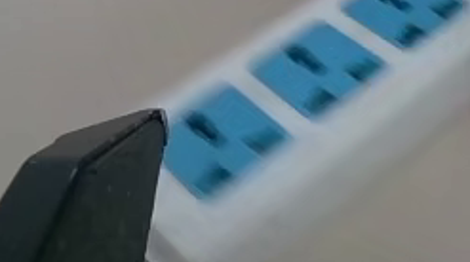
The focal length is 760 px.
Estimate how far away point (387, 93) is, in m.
0.247
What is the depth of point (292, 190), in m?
0.227
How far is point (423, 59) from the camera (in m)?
0.257
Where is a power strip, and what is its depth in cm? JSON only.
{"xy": [305, 114], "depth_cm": 24.2}
